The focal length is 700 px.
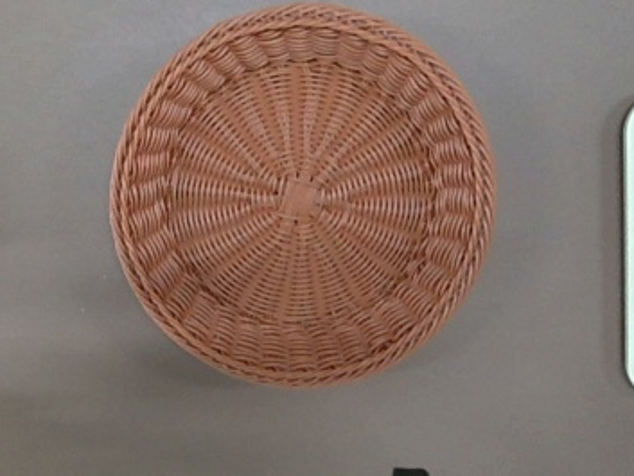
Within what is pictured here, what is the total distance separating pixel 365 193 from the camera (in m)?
0.577

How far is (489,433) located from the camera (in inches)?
25.09

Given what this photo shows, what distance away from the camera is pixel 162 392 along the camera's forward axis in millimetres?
607

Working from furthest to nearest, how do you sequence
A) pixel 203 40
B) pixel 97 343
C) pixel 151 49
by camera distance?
pixel 97 343 > pixel 151 49 > pixel 203 40

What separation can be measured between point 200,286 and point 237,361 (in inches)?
2.85

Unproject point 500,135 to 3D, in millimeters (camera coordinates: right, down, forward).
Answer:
(149, -84, 593)

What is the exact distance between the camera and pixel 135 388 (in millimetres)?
605

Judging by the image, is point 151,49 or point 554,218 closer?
point 151,49

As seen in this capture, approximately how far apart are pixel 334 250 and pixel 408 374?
0.439ft

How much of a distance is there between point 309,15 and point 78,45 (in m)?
0.193

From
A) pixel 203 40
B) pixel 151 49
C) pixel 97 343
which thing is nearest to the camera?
pixel 203 40

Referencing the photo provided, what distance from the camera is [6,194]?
0.567 metres

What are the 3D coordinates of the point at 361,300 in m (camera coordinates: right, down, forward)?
(0.036, 0.053, 0.591)

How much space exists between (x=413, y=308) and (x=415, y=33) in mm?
220

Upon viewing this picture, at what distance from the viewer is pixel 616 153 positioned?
0.603m

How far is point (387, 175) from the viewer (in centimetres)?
57.5

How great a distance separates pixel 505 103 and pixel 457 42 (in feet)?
0.209

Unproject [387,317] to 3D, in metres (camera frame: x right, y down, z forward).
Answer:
(0.056, 0.065, 0.579)

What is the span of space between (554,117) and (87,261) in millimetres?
407

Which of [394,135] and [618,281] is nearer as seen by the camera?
[394,135]

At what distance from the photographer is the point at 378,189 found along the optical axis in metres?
0.577

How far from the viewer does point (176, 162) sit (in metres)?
0.559

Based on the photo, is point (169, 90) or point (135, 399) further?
point (135, 399)
